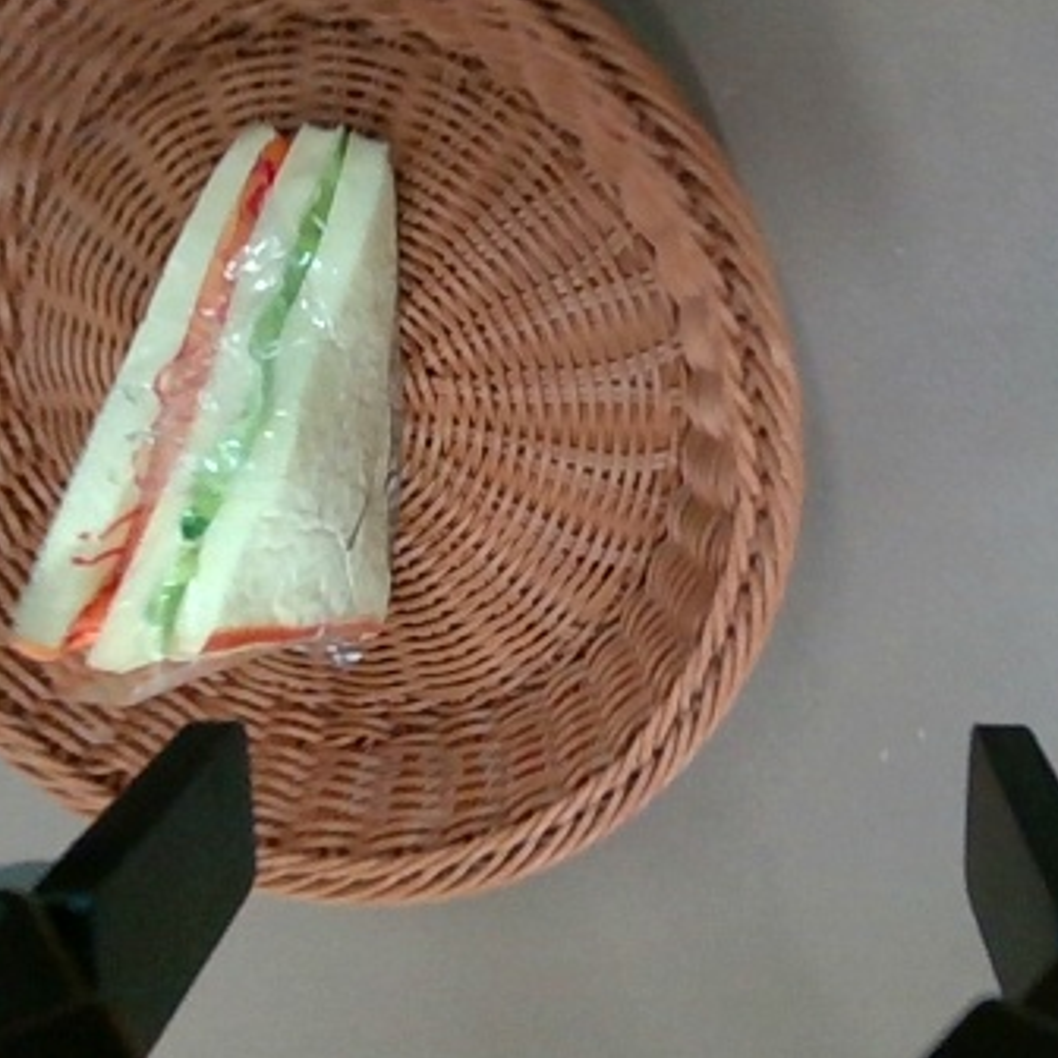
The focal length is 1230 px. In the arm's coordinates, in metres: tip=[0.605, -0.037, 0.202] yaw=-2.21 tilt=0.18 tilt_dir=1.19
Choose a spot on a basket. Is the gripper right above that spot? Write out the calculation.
Basket: pixel (703, 369)
Where the gripper would land: (766, 425)
Offset right in the image ≈ -0.019 m
Offset up in the image ≈ 0.009 m
Image right, in the arm's axes = (cos(yaw), sin(yaw)) = (cos(-2.21), sin(-2.21)) = (-0.597, -0.803)
Image up, in the arm's axes = (-sin(yaw), cos(yaw)) = (0.803, -0.597)
Move = offset right · image right + offset up · image up = -0.019 · (-0.597, -0.803) + 0.009 · (0.803, -0.597) = (0.019, 0.010) m
Goal = tip + move = (0.605, -0.037) + (0.019, 0.010) = (0.624, -0.027) m
Distance to move = √(0.019² + 0.010²) = 0.021 m
Lined up (within 0.02 m)? 0.021 ≥ 0.02, so no
